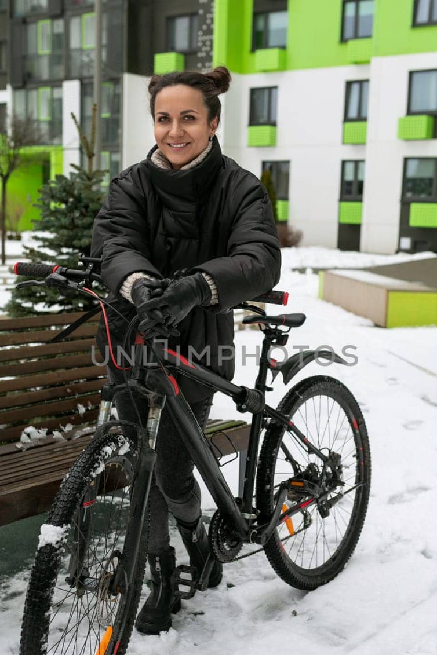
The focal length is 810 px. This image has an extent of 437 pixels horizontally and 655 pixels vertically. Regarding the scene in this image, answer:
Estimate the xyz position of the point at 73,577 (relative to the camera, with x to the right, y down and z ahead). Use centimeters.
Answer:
(-43, 75, 240)

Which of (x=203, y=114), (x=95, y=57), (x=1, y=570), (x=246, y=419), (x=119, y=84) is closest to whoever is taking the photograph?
(x=203, y=114)

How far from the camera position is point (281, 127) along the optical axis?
31.1 metres

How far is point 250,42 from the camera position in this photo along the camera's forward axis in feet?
105

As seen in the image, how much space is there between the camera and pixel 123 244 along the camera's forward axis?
2750 millimetres

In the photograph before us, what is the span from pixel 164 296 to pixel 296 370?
1158 mm

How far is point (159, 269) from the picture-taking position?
2.90 metres

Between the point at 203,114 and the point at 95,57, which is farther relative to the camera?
the point at 95,57

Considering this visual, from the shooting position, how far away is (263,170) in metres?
31.1

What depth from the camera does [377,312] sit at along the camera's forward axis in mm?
11369

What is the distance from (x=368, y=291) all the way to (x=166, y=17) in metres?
24.5

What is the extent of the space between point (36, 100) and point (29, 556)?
113 feet

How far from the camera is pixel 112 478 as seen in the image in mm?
2502

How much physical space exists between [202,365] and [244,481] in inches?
24.7

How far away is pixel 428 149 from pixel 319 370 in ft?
66.5

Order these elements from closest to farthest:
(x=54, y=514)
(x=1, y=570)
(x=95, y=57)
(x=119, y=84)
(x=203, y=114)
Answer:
(x=54, y=514), (x=203, y=114), (x=1, y=570), (x=95, y=57), (x=119, y=84)

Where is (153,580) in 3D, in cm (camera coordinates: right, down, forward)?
(-24, 95, 303)

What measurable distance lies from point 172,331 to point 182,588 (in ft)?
4.85

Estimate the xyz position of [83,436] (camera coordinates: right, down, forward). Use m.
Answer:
(-0.65, 0.53, 3.92)

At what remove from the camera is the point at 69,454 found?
3.54 meters

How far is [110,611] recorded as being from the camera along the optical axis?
254cm

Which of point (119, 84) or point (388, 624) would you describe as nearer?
point (388, 624)

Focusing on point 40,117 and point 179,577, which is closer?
point 179,577
